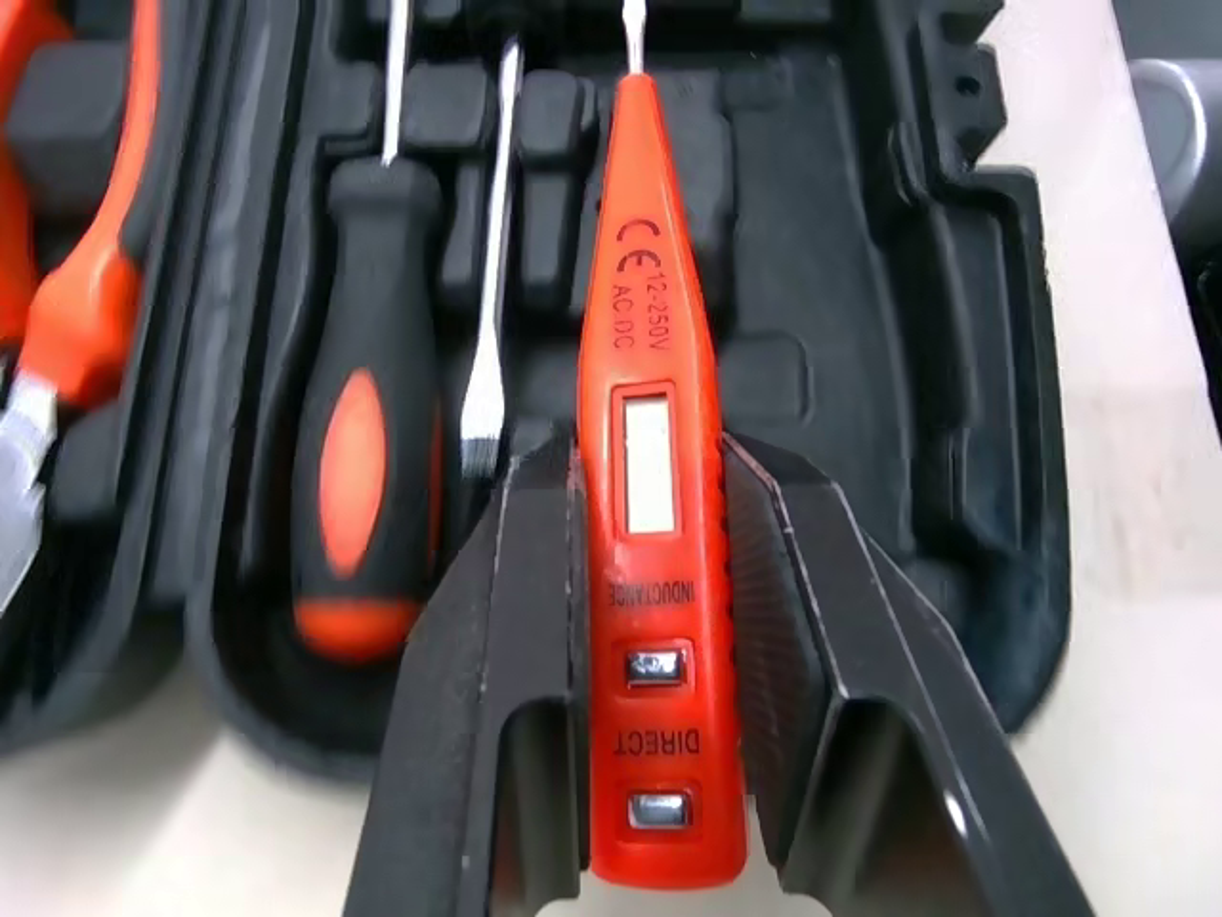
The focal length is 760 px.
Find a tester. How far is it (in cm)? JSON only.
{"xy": [640, 287], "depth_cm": 10.3}
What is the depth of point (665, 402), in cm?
9.4
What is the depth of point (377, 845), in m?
0.05
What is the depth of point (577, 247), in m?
0.14
